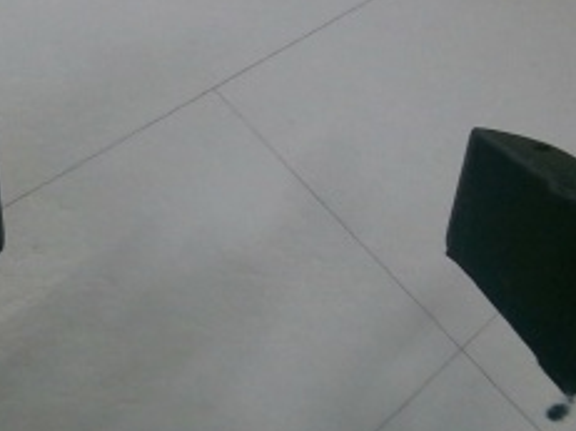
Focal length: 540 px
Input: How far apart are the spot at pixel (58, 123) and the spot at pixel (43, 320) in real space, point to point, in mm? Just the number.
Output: 54
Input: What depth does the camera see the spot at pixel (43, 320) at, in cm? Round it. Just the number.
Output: 11
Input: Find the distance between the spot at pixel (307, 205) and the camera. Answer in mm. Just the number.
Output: 144
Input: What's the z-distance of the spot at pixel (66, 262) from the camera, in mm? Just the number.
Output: 122
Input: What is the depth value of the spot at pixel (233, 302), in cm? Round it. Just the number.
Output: 13
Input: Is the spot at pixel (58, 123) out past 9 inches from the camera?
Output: No
